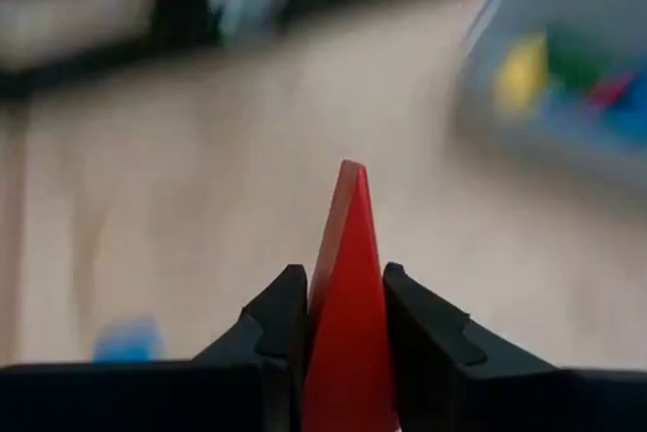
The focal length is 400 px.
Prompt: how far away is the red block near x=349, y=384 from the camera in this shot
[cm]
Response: 8.0 cm.

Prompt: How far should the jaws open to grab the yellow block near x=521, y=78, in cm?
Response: 3.8 cm.

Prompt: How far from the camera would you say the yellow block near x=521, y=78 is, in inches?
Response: 12.8 in.

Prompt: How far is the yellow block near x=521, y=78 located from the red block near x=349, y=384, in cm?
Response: 33.1 cm.

